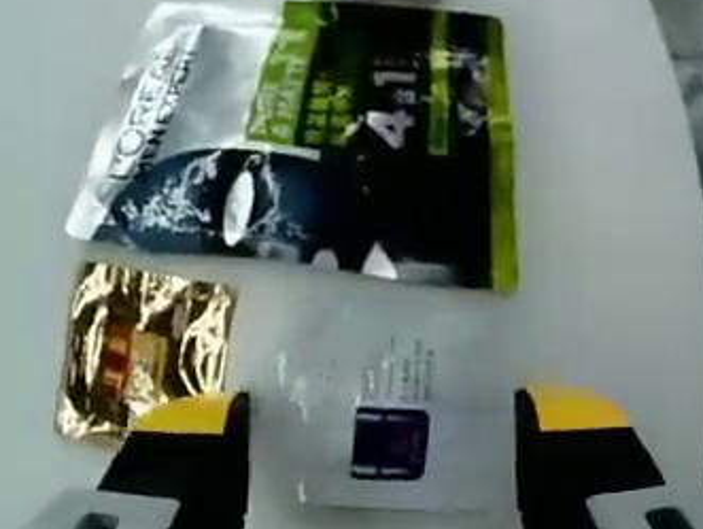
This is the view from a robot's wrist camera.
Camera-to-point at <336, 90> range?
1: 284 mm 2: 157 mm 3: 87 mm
2

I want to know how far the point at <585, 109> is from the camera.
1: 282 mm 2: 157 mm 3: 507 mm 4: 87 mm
2

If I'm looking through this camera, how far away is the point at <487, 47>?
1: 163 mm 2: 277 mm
1

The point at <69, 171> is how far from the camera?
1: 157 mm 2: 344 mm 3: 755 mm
1

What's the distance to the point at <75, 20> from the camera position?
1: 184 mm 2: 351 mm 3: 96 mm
1

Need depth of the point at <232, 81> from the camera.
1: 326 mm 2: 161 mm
2

